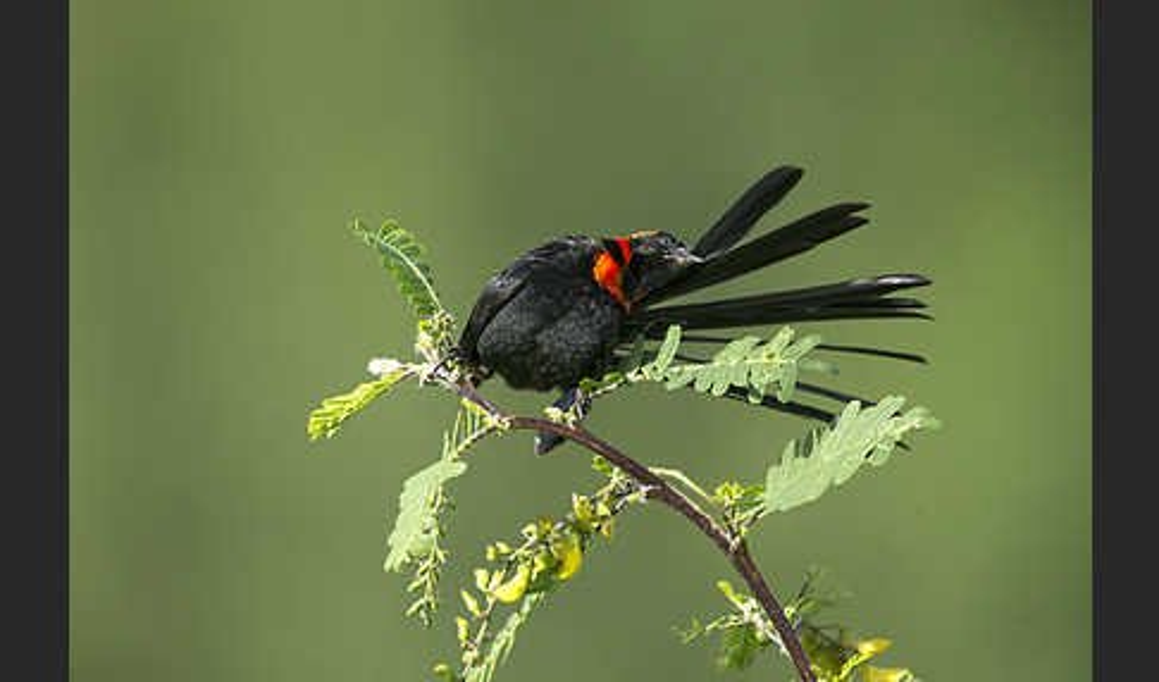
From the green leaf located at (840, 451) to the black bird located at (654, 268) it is 14 cm.
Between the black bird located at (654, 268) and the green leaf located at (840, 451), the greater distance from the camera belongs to the black bird.
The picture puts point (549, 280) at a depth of 66 cm.
